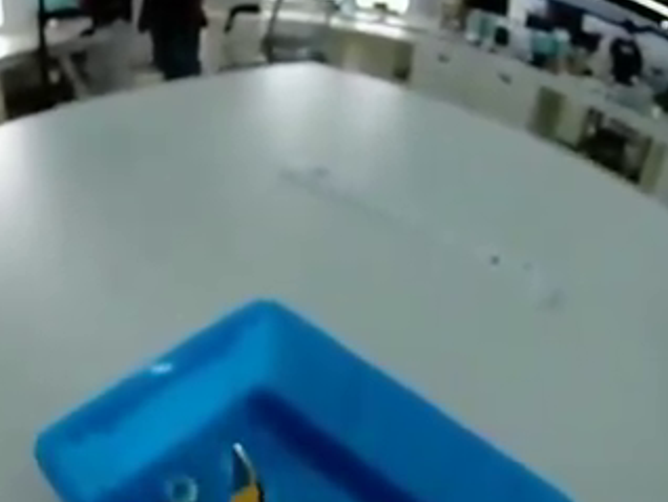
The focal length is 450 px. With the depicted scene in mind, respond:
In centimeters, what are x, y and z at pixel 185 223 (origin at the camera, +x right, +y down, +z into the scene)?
(-11.9, -2.3, 34.5)

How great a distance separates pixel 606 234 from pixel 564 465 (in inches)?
14.58

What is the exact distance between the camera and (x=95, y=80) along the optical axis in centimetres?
182.5

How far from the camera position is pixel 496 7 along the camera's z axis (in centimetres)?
383.4

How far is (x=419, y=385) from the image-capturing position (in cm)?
24.2

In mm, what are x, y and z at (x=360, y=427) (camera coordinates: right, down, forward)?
(13, 76, 183)

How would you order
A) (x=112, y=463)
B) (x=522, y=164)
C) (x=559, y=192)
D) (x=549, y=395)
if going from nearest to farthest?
(x=112, y=463) → (x=549, y=395) → (x=559, y=192) → (x=522, y=164)

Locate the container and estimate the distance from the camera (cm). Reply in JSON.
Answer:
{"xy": [408, 490], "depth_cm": 17.4}

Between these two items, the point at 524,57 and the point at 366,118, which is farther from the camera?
the point at 524,57

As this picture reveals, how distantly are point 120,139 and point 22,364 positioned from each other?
0.37 metres

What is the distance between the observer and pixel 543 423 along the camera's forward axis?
0.23 metres

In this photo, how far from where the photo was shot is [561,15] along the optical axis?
3.95 m

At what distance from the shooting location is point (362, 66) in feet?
10.35

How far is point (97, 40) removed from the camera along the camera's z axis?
170.5cm

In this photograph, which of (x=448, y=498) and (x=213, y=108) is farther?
(x=213, y=108)

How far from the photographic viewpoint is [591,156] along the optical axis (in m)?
3.60

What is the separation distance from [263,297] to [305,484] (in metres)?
0.13

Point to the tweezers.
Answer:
(240,494)

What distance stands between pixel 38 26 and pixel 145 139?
1.37 meters
